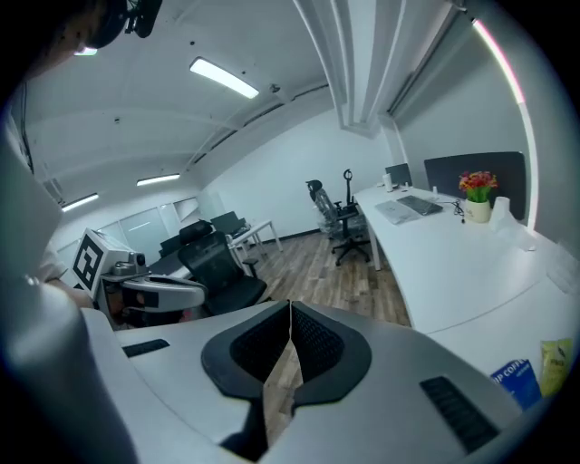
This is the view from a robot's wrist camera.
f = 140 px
Of the point at 312,226 and the point at 399,199, the one sitting further away is the point at 312,226.
Of the point at 217,167 and the point at 192,137, the one sitting further away is the point at 217,167.
Of the point at 255,256 and the point at 372,226, the one sitting further away is the point at 255,256.
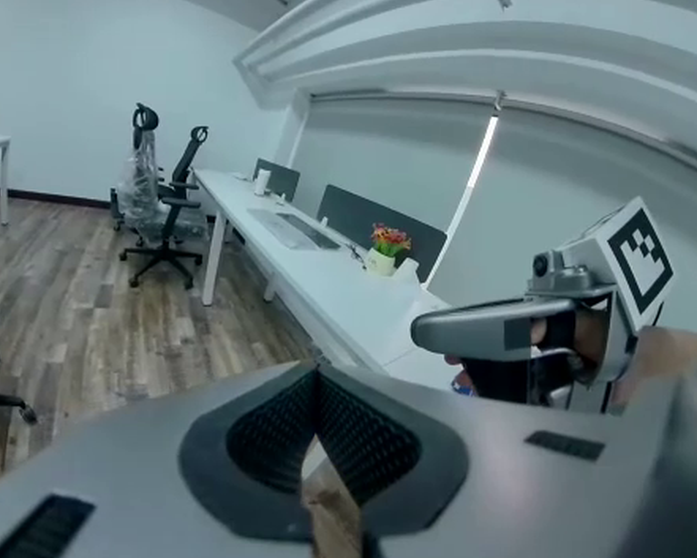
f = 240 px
Of the point at 511,114 and the point at 139,253, the one sitting further away is the point at 139,253.
Of the point at 274,258 and the point at 264,128, the one sitting further away is the point at 264,128.
